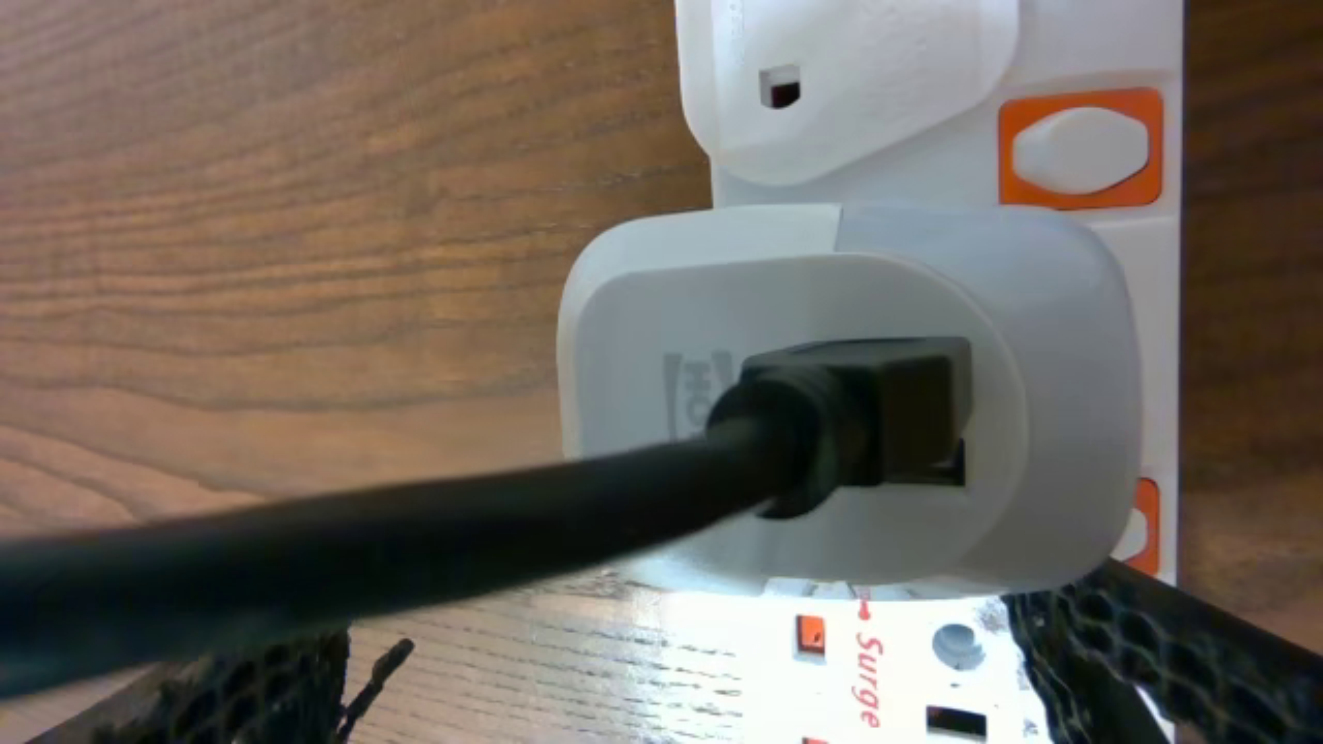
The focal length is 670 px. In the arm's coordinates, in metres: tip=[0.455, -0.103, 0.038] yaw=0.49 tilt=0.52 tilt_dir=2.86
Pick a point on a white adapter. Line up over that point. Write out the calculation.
White adapter: pixel (705, 288)
Where the gripper would land: (748, 515)
Gap right in the picture ≈ 0.011 m, ignoring height (the point only appears left of the landing spot because of the viewpoint)
Gap up in the picture ≈ 0.045 m
Picture right, in the arm's axes = (cos(yaw), sin(yaw)) = (cos(0.49), sin(0.49)) = (0.882, 0.471)
Picture up, in the arm's axes = (-sin(yaw), cos(yaw)) = (-0.471, 0.882)
Move = gap right × picture right + gap up × picture up = 0.011 × (0.882, 0.471) + 0.045 × (-0.471, 0.882) = (-0.011, 0.045) m
Target = tip + move = (0.455, -0.103) + (-0.011, 0.045) = (0.444, -0.058) m
Distance to move = √((-0.011)² + 0.045²) = 0.046 m
Lined up before the move (within 0.02 m)? 0.046 ≥ 0.02, so no
